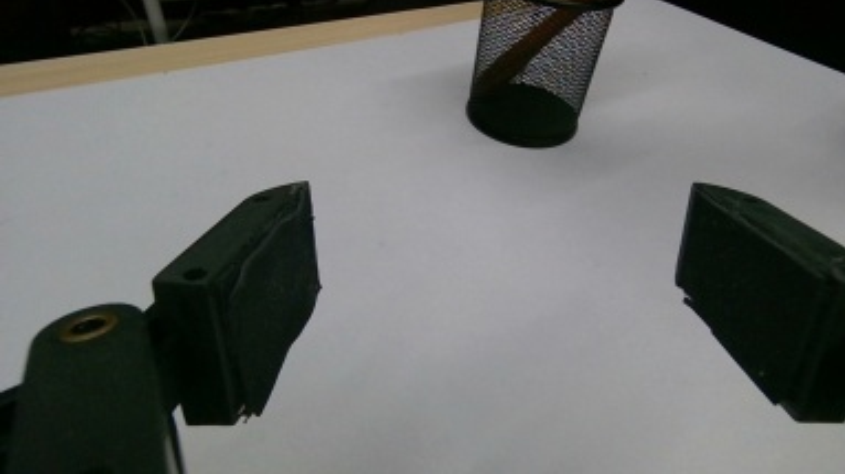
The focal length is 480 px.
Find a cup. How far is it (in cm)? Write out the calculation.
Position in the image: (541, 38)
Edges: (477, 47), (596, 60)
Size in the image = sqrt((596 - 477)^2 + (60 - 47)^2) = 120 px
Actual size: about 7.6 cm
Depth = focal length * actual size / size in the image = 480 * 7.6 / 120 = 30.4 cm
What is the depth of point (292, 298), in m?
0.090
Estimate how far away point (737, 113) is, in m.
0.411
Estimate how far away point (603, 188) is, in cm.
30.5
